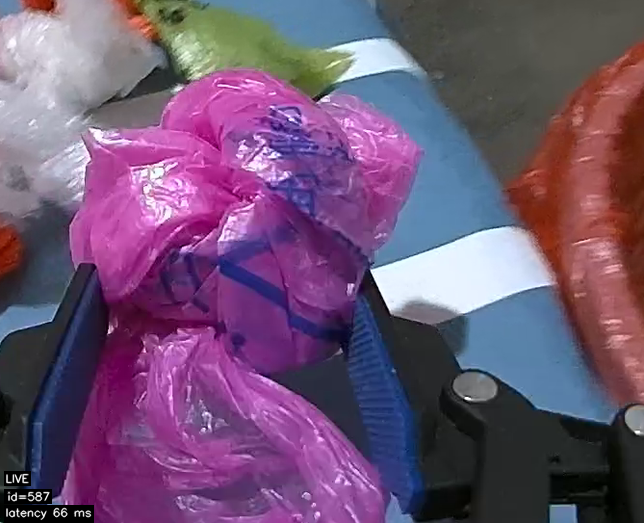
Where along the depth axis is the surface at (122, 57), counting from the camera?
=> I'd estimate 228 millimetres.
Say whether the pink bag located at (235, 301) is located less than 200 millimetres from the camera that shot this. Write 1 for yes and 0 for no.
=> 1
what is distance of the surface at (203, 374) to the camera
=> Roughly 106 millimetres from the viewpoint.
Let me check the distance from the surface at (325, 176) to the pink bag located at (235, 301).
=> Approximately 28 millimetres.
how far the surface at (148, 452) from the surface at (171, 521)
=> Just about 15 millimetres.
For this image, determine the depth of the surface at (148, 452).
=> I'd say 104 millimetres.
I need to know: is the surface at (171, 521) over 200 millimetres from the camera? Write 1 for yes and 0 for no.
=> 0
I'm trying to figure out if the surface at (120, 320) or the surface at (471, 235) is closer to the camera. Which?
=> The surface at (120, 320) sits closer.
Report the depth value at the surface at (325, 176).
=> Roughly 110 millimetres from the viewpoint.
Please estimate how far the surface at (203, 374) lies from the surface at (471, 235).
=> Close to 133 millimetres.
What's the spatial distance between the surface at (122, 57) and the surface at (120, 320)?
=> Roughly 157 millimetres.
